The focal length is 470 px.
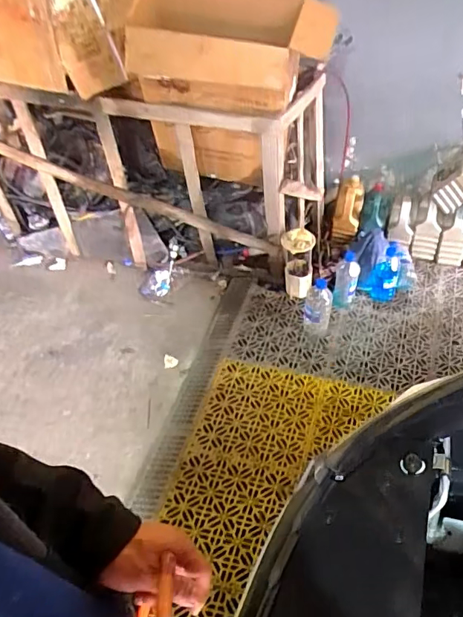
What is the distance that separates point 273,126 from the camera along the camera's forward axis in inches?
64.06

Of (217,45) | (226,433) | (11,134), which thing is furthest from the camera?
(11,134)

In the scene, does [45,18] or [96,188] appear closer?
[45,18]

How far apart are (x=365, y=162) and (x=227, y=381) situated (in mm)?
1277

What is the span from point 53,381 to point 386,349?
1.265m

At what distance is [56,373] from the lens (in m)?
1.901

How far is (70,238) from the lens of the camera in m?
2.193

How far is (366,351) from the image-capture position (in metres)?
1.770

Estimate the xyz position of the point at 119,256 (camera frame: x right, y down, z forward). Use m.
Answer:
(-0.427, -0.175, 2.179)

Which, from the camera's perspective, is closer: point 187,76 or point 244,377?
point 187,76

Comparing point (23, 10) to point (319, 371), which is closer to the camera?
point (23, 10)

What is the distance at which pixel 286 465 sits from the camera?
1.502 meters

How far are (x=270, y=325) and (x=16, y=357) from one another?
0.964 metres

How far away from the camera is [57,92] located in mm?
1673

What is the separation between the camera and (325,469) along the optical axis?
654mm

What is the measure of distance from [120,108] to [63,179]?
1.331 ft

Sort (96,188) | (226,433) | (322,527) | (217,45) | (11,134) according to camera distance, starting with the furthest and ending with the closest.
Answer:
(11,134), (96,188), (226,433), (217,45), (322,527)

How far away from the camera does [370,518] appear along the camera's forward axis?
1.932 ft

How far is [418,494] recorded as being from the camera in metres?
0.587

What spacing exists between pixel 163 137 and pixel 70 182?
1.323 feet

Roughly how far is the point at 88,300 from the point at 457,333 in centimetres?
152.9

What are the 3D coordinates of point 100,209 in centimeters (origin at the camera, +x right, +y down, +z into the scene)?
(-46.1, -33.8, 205.9)

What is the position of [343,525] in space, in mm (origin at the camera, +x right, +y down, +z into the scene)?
(159, 307, 595)
